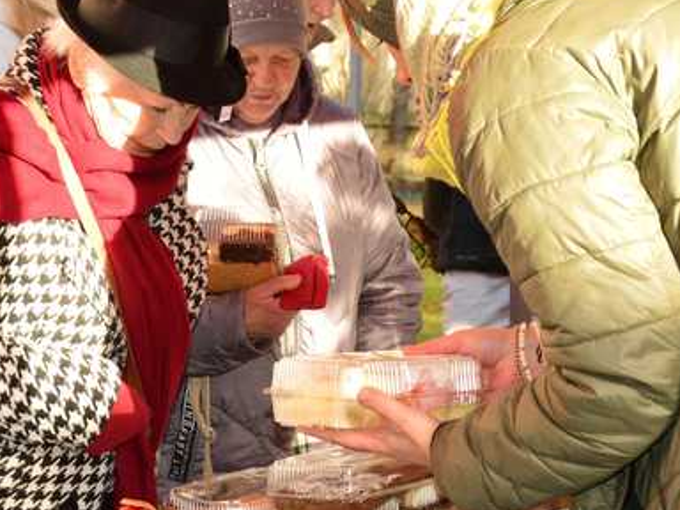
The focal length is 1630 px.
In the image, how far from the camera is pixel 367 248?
3.54 m

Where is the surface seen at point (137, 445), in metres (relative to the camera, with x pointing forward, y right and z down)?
(2.35, -0.29, 0.27)

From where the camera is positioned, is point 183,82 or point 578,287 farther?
point 183,82

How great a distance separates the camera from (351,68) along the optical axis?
19.2 feet

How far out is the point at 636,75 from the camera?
1.76 meters

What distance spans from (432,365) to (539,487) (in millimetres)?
369

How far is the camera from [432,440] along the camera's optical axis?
6.63 ft

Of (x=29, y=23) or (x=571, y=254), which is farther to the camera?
(x=29, y=23)

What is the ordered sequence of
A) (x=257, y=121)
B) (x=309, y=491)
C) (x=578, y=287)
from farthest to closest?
1. (x=257, y=121)
2. (x=309, y=491)
3. (x=578, y=287)

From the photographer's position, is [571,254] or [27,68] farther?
[27,68]

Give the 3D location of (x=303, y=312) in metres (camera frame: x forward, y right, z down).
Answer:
(3.40, -0.08, 0.12)

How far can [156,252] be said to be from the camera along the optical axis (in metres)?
2.42

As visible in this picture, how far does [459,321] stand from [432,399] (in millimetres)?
2053

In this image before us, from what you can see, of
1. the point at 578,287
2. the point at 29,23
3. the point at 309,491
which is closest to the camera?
the point at 578,287

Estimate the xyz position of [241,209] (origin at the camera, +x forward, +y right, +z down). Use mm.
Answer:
(3325, -201, -92)

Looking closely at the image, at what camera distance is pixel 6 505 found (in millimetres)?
2244

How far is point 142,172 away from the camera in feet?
7.74

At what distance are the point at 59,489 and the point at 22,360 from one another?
0.23 meters

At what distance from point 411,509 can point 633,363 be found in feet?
1.55

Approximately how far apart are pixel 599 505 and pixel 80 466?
2.54ft

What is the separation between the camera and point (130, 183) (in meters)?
2.34

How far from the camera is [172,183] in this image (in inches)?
96.5

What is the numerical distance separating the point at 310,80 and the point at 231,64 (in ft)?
3.51
